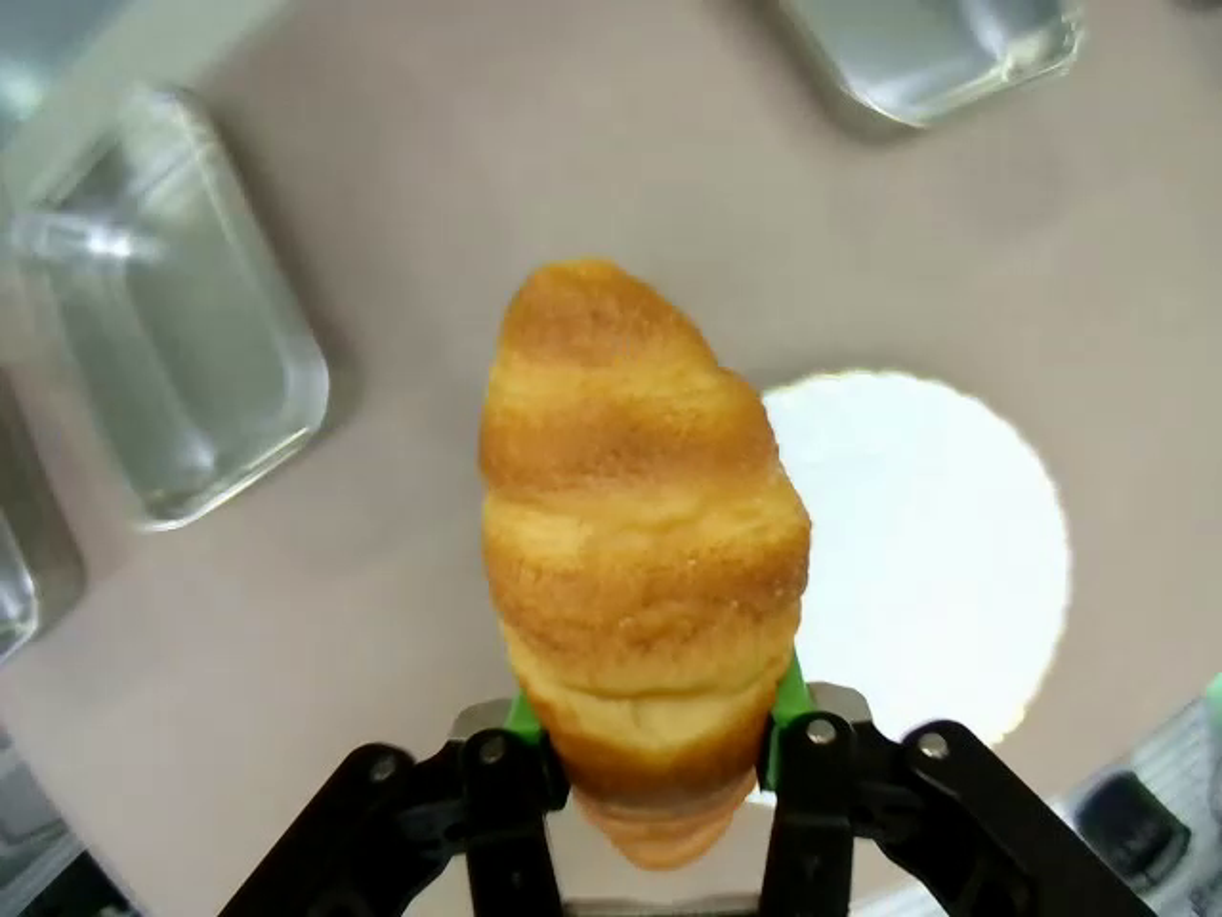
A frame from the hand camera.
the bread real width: 53 mm
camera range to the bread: 102 mm
